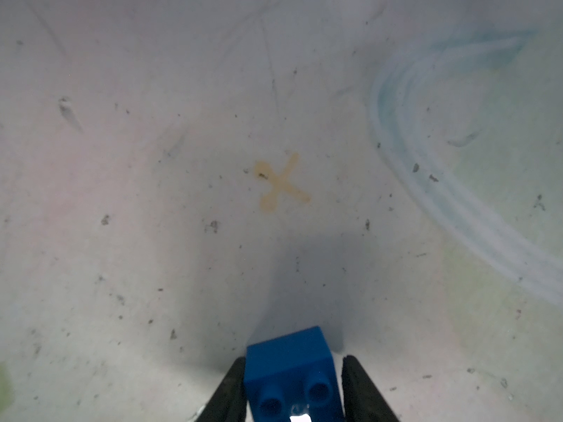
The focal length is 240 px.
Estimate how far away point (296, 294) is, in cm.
9.7
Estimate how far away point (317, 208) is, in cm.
9.4
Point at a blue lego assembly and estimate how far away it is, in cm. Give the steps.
Location: (290, 371)
Opposite edges: (244, 390), (335, 372)
Size in the image = sqrt((335 - 244)^2 + (390 - 372)^2) = 93 px
Real size ≈ 3.0 cm
Distance = focal length * real size / size in the image = 240 * 3.0 / 93 = 7.7 cm
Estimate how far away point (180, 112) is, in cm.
8.4
